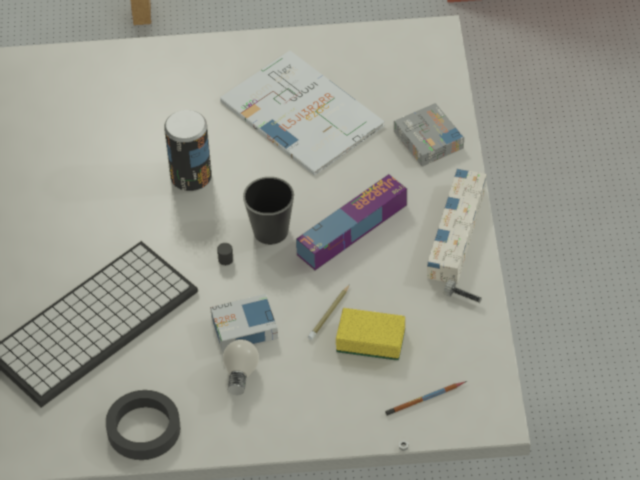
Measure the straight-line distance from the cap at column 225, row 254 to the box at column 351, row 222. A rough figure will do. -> The box at column 351, row 222 lies at a distance from the cap at column 225, row 254 of about 0.2 m.
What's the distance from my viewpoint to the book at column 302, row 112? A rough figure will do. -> The book at column 302, row 112 sits 3.3 m from the camera.
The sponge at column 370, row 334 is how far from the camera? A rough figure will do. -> In camera coordinates, the sponge at column 370, row 334 has a depth of 3.0 m.
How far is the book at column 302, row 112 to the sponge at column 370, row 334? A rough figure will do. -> From the book at column 302, row 112 to the sponge at column 370, row 334 it is 0.5 m.
